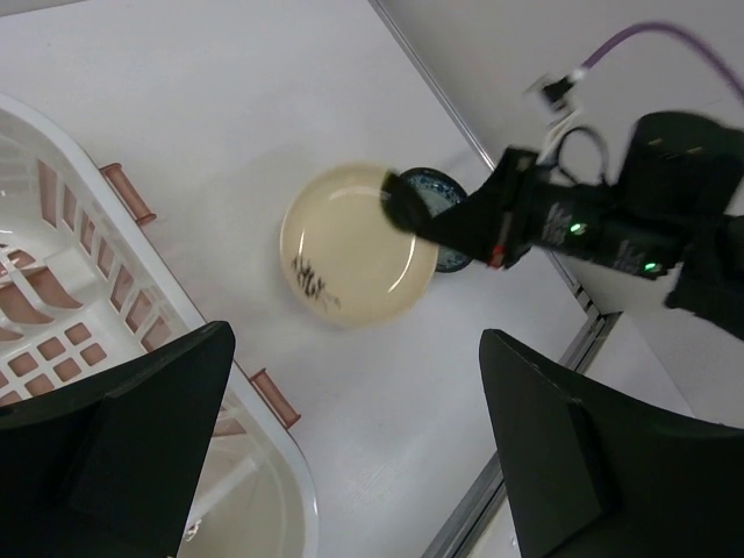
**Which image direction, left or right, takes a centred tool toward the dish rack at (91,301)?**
left

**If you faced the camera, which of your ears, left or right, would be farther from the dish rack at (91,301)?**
left

